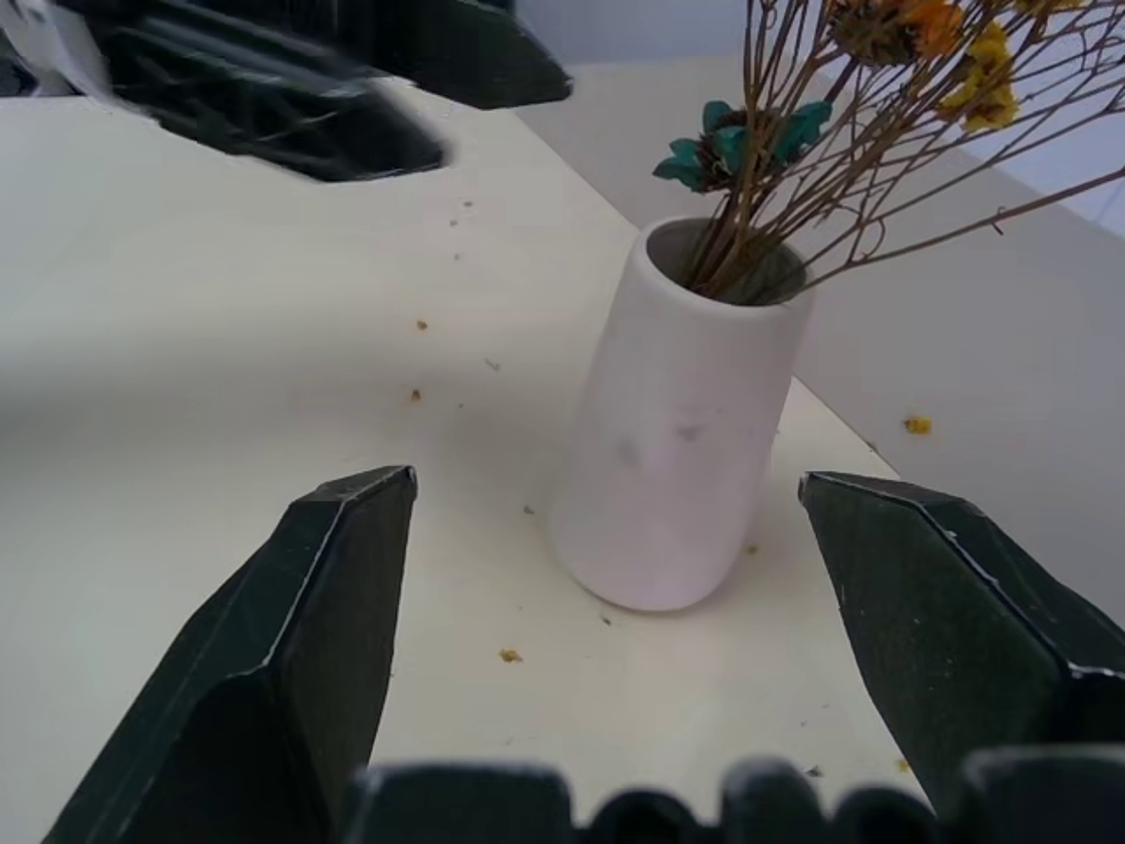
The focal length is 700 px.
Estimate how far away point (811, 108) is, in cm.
18.7
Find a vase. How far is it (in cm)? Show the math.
Position in the image: (651, 510)
Edge pixels: (586, 389), (771, 446)
Size in the image = √((771 − 586)² + (446 − 389)²) = 194 px
Actual size ≈ 6.6 cm
Distance from the camera = focal length × actual size ÷ size in the image = 700 × 6.6 ÷ 194 = 23.8 cm
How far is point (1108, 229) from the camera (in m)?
0.498
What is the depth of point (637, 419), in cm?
22.0
